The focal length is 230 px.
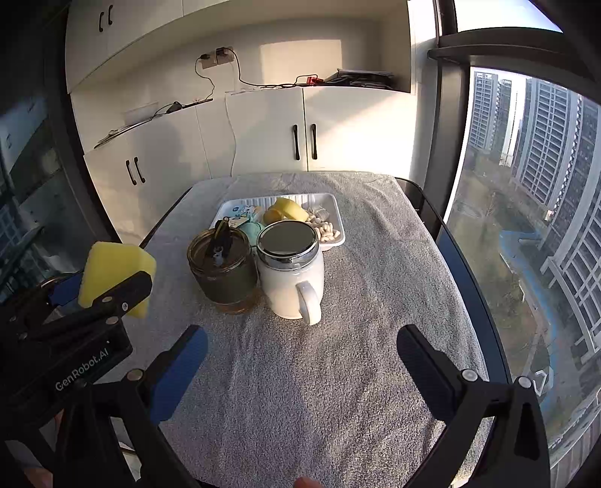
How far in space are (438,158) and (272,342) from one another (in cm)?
75.8

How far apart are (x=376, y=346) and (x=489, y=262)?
871 millimetres

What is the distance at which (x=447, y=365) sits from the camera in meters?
0.069

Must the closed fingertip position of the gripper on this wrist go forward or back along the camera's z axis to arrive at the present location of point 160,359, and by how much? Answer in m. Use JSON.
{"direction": "back", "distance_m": 0.054}

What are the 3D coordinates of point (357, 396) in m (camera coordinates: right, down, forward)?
(0.067, 0.162, 0.237)

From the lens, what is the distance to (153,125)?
646 millimetres

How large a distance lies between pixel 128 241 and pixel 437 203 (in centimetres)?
159.0

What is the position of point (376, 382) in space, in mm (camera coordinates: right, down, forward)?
(93, 149, 245)

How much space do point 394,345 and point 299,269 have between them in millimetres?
167

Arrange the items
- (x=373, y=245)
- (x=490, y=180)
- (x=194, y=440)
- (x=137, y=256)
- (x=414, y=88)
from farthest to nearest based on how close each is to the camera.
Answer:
(x=490, y=180)
(x=414, y=88)
(x=373, y=245)
(x=194, y=440)
(x=137, y=256)

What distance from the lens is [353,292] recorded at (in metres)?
0.352

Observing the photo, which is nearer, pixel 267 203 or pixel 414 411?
pixel 414 411

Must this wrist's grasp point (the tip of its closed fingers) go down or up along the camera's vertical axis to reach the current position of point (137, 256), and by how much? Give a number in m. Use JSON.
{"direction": "up", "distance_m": 0.040}

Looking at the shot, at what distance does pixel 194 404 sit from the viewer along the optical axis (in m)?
0.233

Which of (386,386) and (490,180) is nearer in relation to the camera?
(386,386)

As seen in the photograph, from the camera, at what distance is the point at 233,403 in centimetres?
23.7

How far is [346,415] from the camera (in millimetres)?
221

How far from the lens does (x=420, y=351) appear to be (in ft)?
0.265

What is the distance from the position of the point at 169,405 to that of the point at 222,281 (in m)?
0.214

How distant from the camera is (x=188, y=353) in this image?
0.287 feet

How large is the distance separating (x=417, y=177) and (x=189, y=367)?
35.58 inches

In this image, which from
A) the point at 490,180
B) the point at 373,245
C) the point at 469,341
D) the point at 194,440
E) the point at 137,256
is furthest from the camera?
the point at 490,180

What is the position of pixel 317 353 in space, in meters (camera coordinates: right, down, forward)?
(0.022, 0.121, 0.284)

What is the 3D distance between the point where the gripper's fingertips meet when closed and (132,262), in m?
0.126

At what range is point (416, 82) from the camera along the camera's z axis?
0.513m

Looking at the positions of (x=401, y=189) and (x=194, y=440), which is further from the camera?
(x=401, y=189)

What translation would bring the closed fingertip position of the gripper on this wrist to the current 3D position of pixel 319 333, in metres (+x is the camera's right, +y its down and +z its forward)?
(0.024, 0.062, 0.173)
